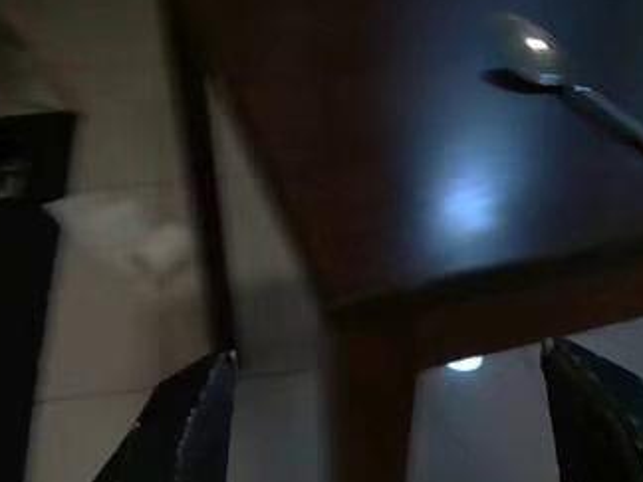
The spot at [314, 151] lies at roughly 40.9 cm from the camera.
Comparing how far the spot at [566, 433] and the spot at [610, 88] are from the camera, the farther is the spot at [610, 88].
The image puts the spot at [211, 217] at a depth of 100.4 cm.
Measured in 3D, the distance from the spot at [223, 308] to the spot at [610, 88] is 74.1 cm.
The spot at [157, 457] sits 8.3 cm from the camera.
